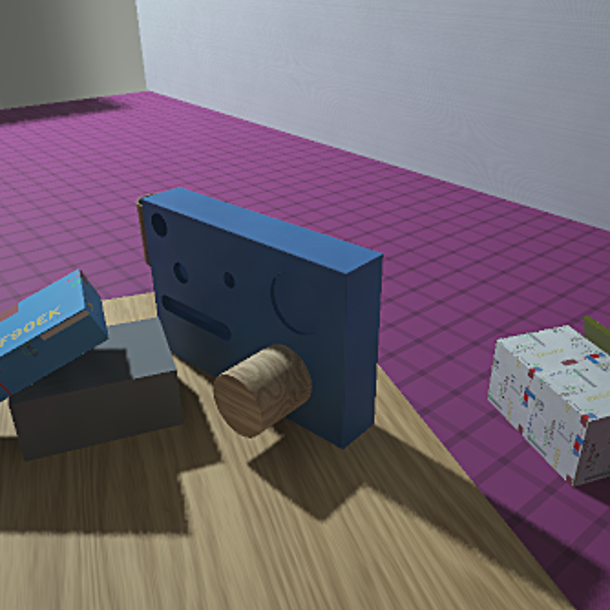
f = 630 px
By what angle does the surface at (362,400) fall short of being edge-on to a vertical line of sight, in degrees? 0
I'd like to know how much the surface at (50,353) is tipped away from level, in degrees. 90
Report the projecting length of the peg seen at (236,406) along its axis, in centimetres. 4.6
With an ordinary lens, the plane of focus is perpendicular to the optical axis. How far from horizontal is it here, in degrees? 61
